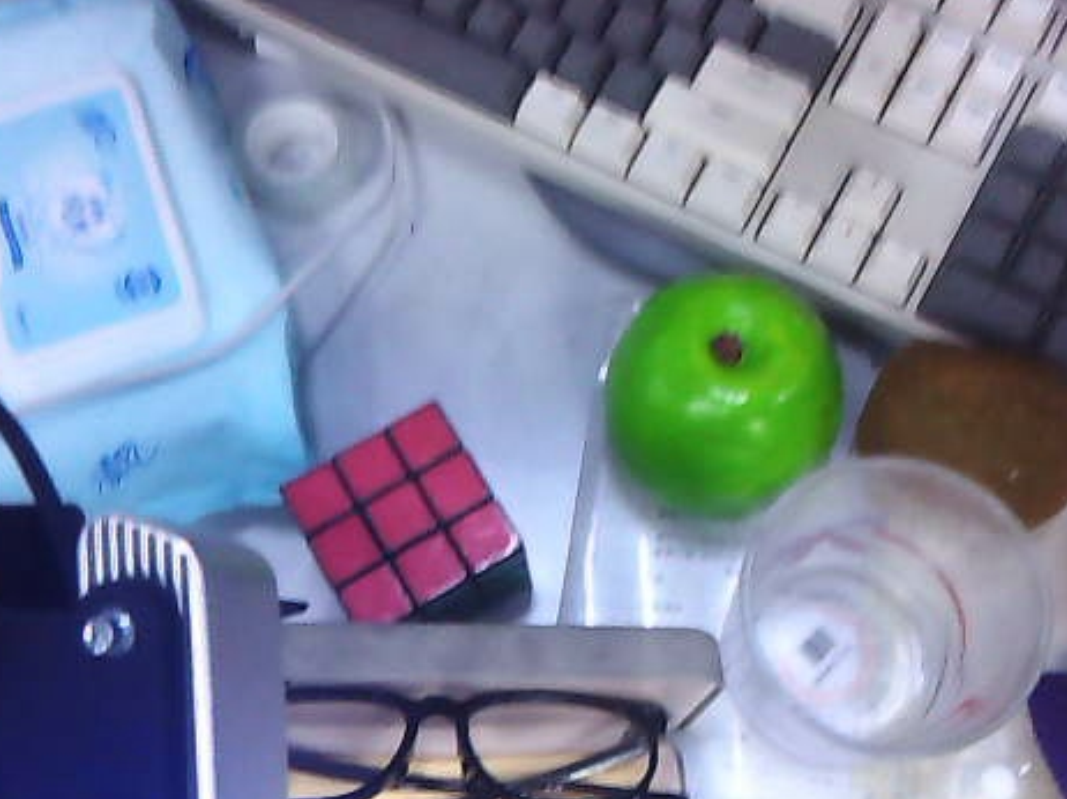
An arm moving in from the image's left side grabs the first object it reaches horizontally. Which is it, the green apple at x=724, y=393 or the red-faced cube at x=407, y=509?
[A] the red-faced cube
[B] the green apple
[A] the red-faced cube
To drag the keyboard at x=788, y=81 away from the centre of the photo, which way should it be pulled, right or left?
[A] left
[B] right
[B] right
